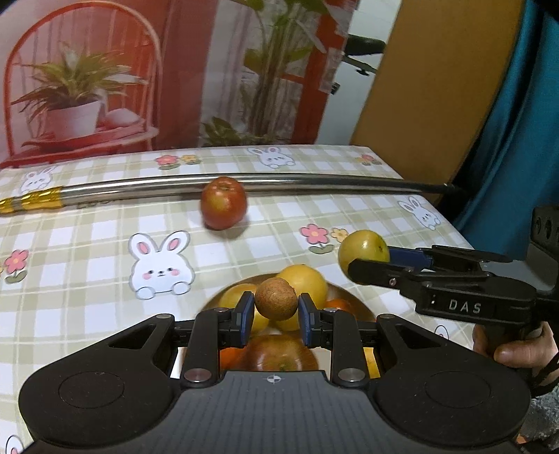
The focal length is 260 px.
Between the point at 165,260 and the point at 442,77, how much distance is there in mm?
694

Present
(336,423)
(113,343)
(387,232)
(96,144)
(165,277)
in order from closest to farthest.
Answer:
1. (336,423)
2. (113,343)
3. (165,277)
4. (387,232)
5. (96,144)

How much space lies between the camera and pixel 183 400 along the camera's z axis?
49 mm

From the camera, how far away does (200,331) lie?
8.3 cm

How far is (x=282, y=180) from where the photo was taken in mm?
390

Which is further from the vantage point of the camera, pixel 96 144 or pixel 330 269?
pixel 96 144

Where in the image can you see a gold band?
(38,199)

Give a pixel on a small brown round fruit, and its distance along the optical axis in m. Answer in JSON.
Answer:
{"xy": [275, 298], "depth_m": 0.135}

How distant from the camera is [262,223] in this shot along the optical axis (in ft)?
1.14

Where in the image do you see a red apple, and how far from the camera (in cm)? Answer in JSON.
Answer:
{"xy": [223, 202], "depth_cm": 29.2}

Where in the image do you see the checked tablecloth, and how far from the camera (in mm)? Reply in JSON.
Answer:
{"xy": [87, 227], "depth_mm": 271}

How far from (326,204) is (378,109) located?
38.4 centimetres

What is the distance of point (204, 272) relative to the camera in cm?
27.1

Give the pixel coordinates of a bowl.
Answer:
(352, 297)

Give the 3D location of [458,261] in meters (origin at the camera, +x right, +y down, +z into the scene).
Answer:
(0.150, 0.021, 0.173)

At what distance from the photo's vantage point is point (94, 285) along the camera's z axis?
0.730 feet

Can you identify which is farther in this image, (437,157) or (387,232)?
(437,157)

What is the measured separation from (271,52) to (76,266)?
623mm

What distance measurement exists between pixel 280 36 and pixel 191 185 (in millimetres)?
482

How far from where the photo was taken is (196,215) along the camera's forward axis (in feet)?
1.08

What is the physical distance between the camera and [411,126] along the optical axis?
55.6 cm

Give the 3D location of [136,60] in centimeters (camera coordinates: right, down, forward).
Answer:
(-30.0, -38.0, 41.5)
